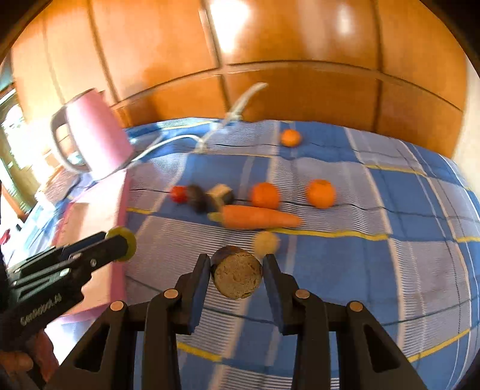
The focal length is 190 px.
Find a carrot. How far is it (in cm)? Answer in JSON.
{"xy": [237, 217], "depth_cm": 21.1}
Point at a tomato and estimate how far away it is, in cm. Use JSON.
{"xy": [179, 191], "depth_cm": 26.3}
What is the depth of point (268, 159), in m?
0.302
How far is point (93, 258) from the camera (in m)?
0.093
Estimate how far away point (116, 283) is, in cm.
16.6
